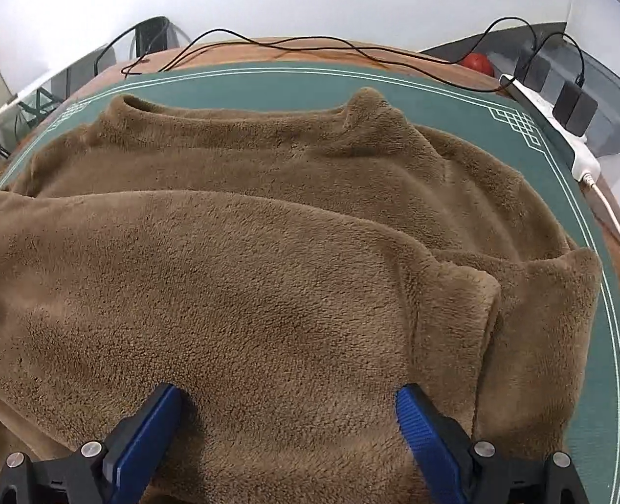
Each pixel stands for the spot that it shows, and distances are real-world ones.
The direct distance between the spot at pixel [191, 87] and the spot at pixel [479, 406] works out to sixteen inches.
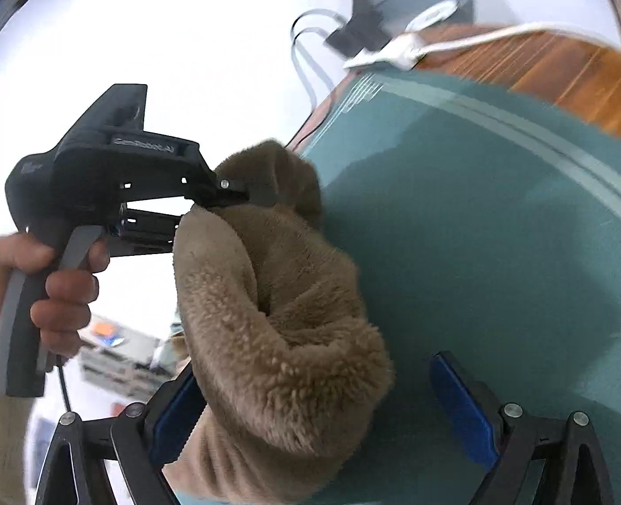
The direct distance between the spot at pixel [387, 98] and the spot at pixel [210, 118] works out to seventy inches.
